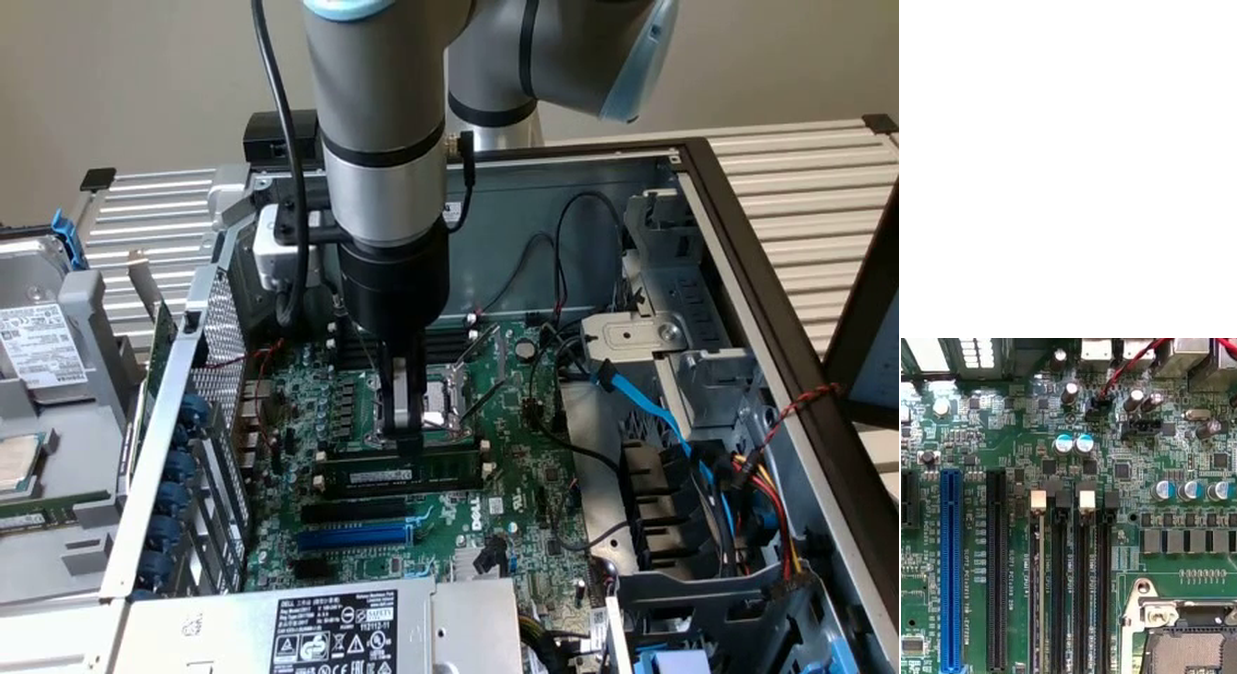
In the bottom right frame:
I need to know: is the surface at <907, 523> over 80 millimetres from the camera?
yes
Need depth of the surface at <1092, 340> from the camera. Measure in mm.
192
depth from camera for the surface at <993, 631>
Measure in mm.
190
